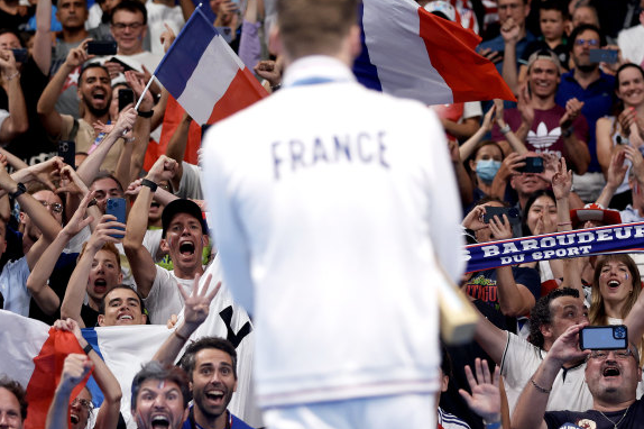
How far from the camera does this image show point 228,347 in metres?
12.9

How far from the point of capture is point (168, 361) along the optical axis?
1273cm

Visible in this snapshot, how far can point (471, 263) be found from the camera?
546 inches

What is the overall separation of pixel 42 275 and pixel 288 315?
9.05 m

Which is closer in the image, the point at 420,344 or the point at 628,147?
the point at 420,344

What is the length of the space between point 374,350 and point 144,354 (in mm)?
8413

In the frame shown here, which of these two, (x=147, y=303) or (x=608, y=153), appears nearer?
(x=147, y=303)

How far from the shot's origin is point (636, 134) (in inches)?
799

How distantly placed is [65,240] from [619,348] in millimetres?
4243

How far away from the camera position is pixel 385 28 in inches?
655

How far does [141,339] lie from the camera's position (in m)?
14.9

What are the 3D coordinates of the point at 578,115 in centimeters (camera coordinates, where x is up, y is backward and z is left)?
(78, -2153, -202)

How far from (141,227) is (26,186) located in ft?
5.79

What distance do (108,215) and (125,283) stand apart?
1.66m

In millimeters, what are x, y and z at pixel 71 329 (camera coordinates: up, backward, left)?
(-545, -12949, 1189)

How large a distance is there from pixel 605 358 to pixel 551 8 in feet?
36.0

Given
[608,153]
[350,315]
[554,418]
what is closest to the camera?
[350,315]

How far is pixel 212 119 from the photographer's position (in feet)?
53.7

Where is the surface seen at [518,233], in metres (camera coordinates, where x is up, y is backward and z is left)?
(-0.11, -16.79, -1.21)

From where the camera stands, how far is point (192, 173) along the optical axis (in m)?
19.4

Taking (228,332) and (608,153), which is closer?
(228,332)

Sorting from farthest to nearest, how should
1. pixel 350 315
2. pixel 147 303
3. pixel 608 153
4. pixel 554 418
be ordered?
pixel 608 153, pixel 147 303, pixel 554 418, pixel 350 315

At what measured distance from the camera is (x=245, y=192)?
672 cm
